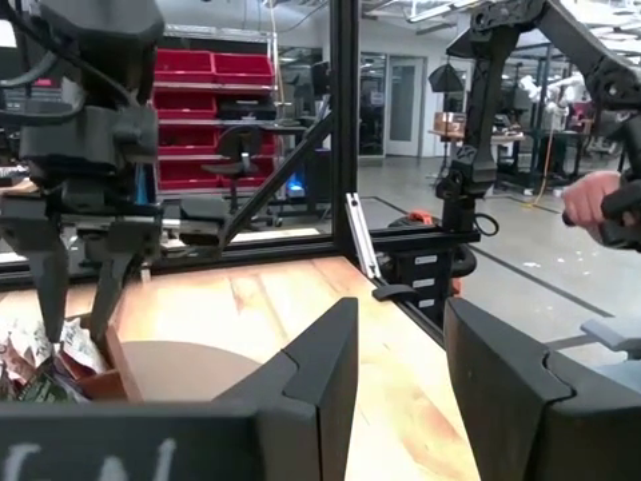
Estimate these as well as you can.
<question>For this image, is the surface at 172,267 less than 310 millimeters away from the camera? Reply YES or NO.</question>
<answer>NO</answer>
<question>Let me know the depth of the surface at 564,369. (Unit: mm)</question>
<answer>Roughly 64 millimeters</answer>
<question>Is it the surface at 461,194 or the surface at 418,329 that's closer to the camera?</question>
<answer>The surface at 418,329</answer>
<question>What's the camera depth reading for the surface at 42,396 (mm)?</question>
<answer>Roughly 314 millimeters</answer>
